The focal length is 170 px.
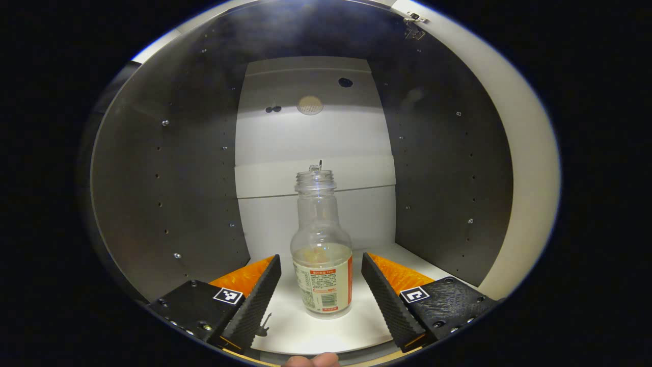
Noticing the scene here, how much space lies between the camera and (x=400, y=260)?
0.836 feet

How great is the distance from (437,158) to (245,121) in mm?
372

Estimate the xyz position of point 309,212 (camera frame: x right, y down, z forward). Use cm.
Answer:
(-1.3, 2.7, 14.2)

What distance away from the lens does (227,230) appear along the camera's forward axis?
0.24m

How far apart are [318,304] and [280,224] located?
0.20m

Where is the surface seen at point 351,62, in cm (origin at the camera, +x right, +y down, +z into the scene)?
(7.6, -39.6, 33.2)

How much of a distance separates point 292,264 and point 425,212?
0.27 m

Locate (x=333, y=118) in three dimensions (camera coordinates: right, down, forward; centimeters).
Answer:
(2.0, -16.2, 31.9)

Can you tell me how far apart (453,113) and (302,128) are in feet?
0.90

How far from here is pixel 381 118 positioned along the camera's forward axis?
0.33 m

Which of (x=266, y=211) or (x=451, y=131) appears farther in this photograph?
(x=266, y=211)

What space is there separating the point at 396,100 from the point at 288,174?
28.1cm

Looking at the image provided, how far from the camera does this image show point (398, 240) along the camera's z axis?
0.32 metres

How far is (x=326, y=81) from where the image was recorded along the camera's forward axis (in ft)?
1.06

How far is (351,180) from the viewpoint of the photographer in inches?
12.28

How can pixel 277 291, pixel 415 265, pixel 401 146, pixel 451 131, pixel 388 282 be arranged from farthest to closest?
pixel 401 146
pixel 415 265
pixel 277 291
pixel 451 131
pixel 388 282

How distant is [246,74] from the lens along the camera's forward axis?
298 mm

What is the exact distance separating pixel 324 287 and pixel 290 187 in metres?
0.21

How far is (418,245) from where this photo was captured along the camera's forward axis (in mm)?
252

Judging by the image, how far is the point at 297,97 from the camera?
1.031ft

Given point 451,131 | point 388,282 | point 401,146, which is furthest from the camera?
point 401,146

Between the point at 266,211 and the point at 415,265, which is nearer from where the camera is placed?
the point at 415,265

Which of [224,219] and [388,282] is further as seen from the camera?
[224,219]
